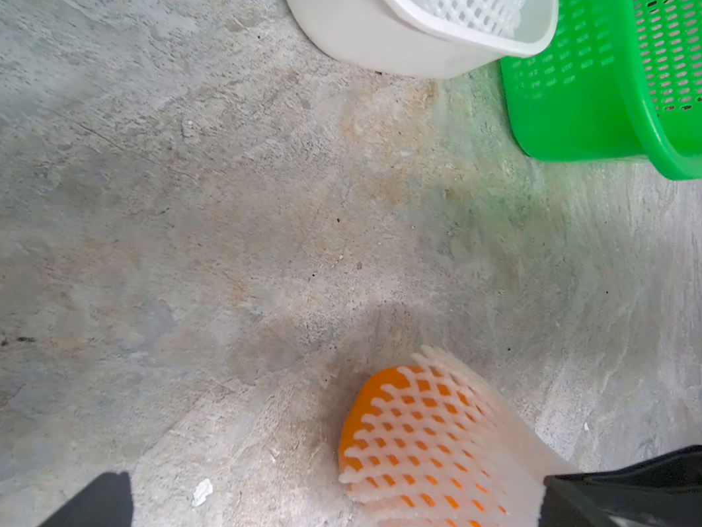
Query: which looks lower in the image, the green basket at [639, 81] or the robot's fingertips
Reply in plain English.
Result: The robot's fingertips are lower in the image.
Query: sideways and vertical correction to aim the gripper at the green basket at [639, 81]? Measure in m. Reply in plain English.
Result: 0.155 m right and 0.051 m up, roughly.
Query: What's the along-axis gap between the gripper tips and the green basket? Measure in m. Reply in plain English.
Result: 0.176 m or so.
